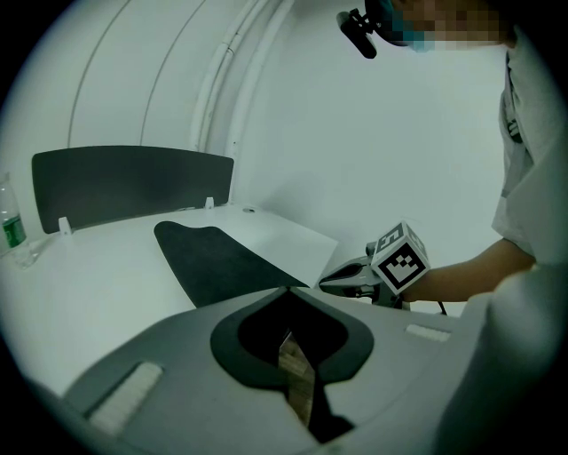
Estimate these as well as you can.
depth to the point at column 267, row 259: 37.3 cm
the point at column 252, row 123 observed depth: 68.1 cm
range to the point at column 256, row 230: 52.3 cm
